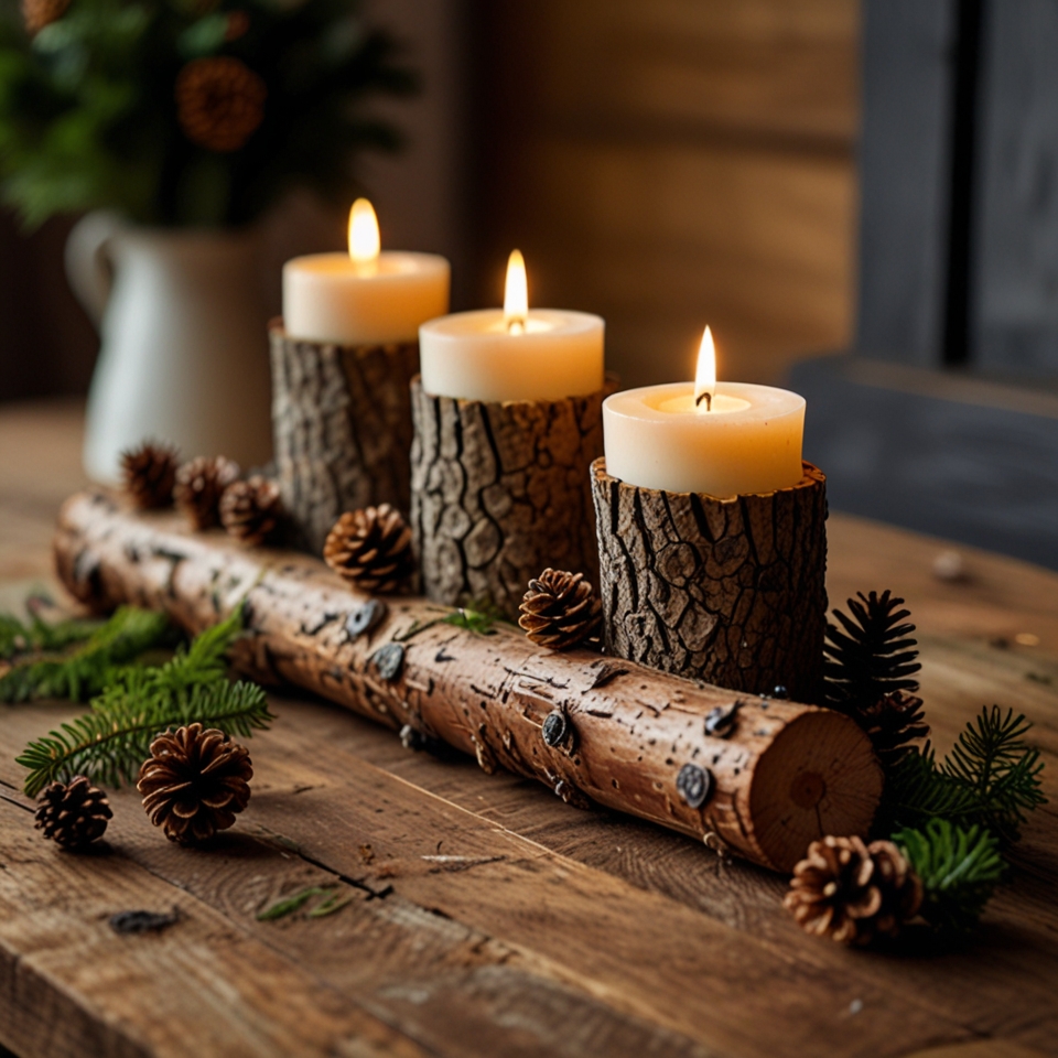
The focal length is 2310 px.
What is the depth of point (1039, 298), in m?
1.38
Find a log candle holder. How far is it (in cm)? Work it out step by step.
Location: (716, 582)
Edge pixels: (600, 533), (824, 628)
Span in pixels = sqrt((824 - 600)^2 + (628 - 533)^2) = 243 px
Real span: about 9.3 cm
Distance from the camera = focal length * real span / span in pixels = 2310 * 9.3 / 243 = 88.4 cm
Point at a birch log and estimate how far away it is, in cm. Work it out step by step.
Location: (498, 691)
Edge pixels: (55, 539), (868, 817)
Span in pixels = sqrt((868 - 55)^2 + (817 - 539)^2) = 859 px
Real span: about 34.2 cm
Distance from the camera = focal length * real span / span in pixels = 2310 * 34.2 / 859 = 92.0 cm
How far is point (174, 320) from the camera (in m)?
1.46
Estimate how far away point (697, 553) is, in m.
0.87
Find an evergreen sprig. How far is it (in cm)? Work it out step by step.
Location: (149, 713)
Edge pixels: (25, 779), (226, 673)
Span in pixels = sqrt((226 - 25)^2 + (779 - 673)^2) = 227 px
Real span: about 9.4 cm
Distance from the camera = focal length * real span / span in pixels = 2310 * 9.4 / 227 = 95.7 cm
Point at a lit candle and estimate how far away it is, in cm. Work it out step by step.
Location: (704, 435)
Edge pixels: (603, 431), (799, 435)
Span in pixels = sqrt((799 - 603)^2 + (435 - 431)^2) = 196 px
Real span: about 7.4 cm
Distance from the camera = focal length * real span / span in pixels = 2310 * 7.4 / 196 = 87.2 cm
